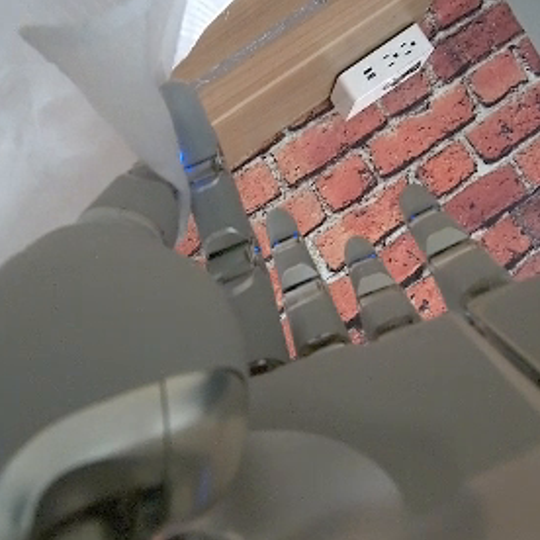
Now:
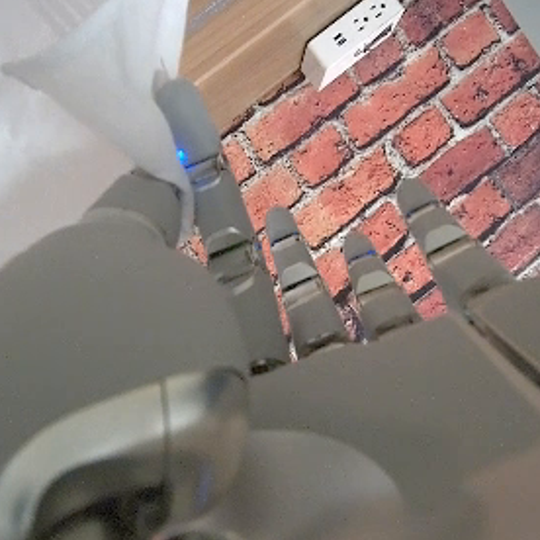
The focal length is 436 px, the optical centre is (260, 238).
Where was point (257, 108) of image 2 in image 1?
[286, 133]
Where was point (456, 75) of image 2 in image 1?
[482, 112]
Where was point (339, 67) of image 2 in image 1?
[368, 99]
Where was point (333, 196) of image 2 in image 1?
[355, 222]
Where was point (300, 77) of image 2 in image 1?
[329, 106]
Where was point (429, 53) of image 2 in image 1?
[456, 90]
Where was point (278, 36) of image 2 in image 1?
[312, 68]
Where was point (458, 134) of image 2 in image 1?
[482, 169]
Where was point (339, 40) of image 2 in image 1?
[369, 74]
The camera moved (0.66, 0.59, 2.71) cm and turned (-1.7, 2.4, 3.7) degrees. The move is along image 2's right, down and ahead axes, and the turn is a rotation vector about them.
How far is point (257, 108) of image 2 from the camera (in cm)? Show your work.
Same point in image 1: (286, 133)
Lens distortion: small, but non-square pixels can throw off triangulation
Estimated depth ≈ 67.1 cm
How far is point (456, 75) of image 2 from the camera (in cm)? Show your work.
Same point in image 1: (482, 112)
Lens distortion: small, but non-square pixels can throw off triangulation
Estimated depth ≈ 69.5 cm
